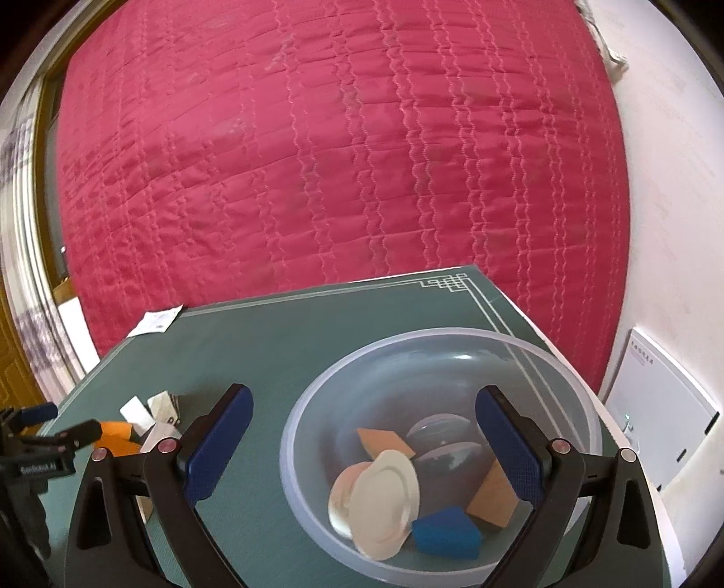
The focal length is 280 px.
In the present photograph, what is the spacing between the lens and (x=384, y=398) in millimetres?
238

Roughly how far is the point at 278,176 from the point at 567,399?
1.757 ft

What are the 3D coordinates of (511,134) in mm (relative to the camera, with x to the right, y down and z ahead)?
(287, -334, 407)

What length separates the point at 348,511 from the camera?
0.108 m

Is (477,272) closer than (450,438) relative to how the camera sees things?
No

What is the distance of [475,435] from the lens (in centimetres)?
18.4

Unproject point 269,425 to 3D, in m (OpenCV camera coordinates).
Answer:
(-0.087, 0.111, 0.231)

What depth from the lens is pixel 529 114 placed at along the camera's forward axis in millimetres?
381

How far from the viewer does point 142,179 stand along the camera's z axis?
45.1cm

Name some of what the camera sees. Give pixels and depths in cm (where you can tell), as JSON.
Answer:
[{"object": "blue block", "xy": [445, 528], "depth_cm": 10.2}, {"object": "white wall box", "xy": [660, 420]}, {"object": "white lid", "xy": [384, 497], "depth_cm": 11.4}]

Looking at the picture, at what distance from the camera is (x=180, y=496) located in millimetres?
44

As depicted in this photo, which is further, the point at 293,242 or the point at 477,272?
the point at 293,242

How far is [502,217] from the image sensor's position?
1.561ft

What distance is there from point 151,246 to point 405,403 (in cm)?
65.1

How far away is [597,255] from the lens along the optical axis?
480 mm

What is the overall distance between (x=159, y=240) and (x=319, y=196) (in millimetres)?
397

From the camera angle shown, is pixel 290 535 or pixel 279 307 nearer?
pixel 290 535

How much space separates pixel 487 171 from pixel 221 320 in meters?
0.569
